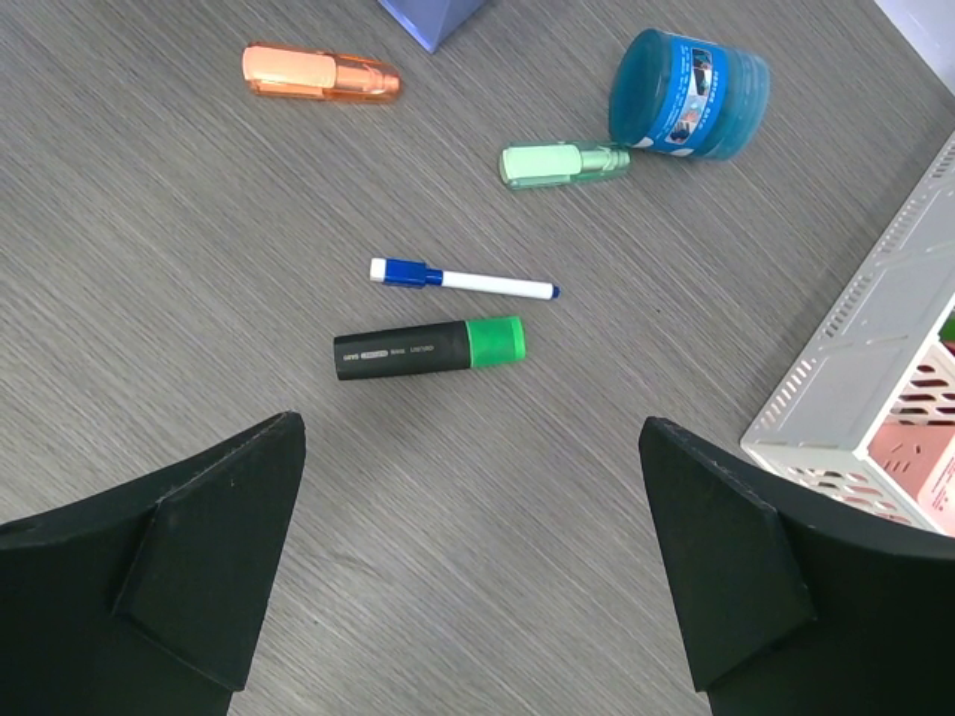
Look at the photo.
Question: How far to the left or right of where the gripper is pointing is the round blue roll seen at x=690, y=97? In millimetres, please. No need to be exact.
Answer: 119 mm to the right or so.

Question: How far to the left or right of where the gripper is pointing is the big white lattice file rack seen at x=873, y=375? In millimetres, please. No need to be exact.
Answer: 221 mm to the right or so.

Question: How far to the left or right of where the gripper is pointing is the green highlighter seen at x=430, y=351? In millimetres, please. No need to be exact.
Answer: 25 mm to the left or so.

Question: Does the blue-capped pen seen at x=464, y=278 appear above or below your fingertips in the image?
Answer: The blue-capped pen seen at x=464, y=278 appears above the fingertips in the image.

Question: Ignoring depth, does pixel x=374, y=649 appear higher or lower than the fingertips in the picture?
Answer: In the picture, pixel x=374, y=649 appears lower than the fingertips.

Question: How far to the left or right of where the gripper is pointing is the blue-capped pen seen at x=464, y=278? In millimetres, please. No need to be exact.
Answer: 7 mm to the left or so.

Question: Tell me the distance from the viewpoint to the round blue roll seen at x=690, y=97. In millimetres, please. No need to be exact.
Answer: The depth is 324 mm.

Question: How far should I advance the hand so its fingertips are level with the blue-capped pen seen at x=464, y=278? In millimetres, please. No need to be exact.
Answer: It's 169 mm.

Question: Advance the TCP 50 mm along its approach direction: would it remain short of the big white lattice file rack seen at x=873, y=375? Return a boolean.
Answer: True

